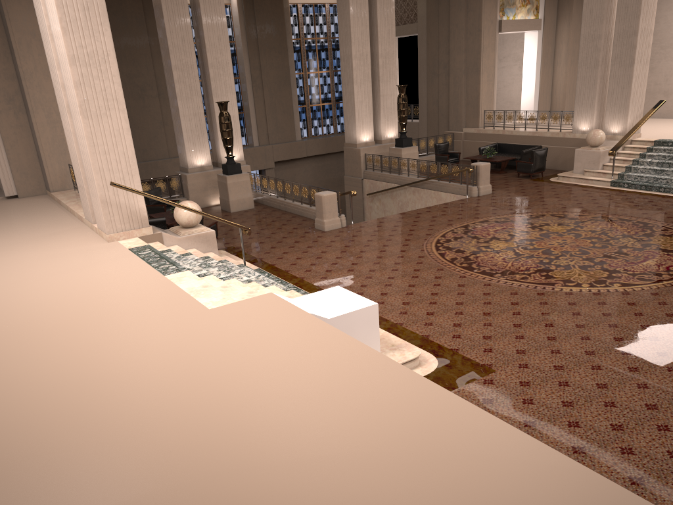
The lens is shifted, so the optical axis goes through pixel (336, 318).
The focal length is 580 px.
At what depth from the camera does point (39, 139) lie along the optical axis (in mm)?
13451

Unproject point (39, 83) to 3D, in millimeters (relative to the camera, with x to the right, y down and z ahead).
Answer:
(-6727, -5343, 13127)

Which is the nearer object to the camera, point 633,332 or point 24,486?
point 24,486

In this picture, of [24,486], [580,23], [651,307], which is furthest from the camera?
[580,23]

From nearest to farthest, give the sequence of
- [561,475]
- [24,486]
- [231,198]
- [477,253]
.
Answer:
[561,475], [24,486], [477,253], [231,198]

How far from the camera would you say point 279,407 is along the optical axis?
14.2ft

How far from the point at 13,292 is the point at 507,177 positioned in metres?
14.3

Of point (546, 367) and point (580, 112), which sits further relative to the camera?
point (580, 112)

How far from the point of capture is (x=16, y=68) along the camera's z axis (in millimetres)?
13198

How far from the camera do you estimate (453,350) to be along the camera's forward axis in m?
7.13

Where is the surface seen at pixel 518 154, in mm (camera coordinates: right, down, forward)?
(5908, -5334, 18824)

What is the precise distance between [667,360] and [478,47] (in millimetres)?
16629

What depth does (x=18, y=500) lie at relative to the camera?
3.54 metres

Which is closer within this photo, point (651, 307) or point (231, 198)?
point (651, 307)

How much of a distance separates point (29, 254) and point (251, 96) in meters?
16.6

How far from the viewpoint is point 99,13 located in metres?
8.44

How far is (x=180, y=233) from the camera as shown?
10215 mm

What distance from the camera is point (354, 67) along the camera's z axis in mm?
18165

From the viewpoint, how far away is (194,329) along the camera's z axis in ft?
19.1

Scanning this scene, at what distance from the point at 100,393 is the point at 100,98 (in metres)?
5.88

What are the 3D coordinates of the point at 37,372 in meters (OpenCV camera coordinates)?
(-2.66, 0.48, 5.16)

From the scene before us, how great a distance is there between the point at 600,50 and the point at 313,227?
9.96 metres

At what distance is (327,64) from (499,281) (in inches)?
777
